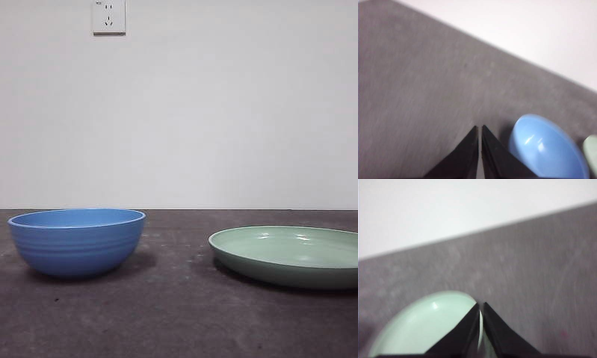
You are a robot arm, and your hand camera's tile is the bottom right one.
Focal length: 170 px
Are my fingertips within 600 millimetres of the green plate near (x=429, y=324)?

Yep.

